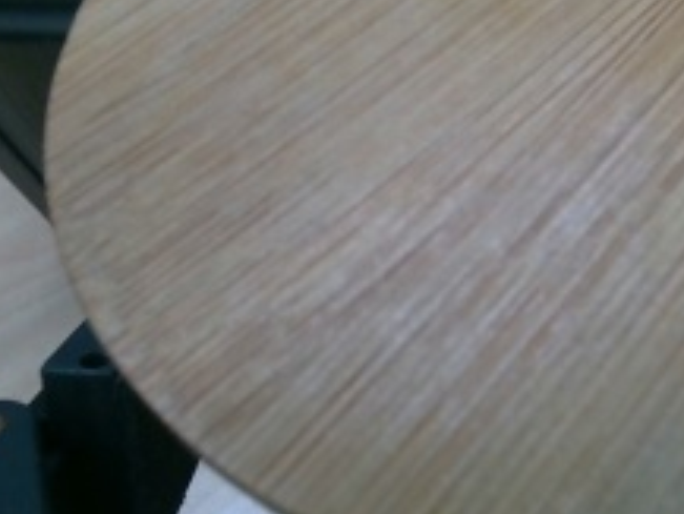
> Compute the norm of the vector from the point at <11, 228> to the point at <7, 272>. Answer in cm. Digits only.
2.2
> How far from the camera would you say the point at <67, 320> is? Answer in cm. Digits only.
26.9
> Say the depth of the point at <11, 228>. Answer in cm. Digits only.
29.4
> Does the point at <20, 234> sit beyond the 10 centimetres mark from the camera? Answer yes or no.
yes
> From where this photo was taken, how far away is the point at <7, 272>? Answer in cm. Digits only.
28.3
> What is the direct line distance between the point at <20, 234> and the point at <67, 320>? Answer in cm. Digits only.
4.9
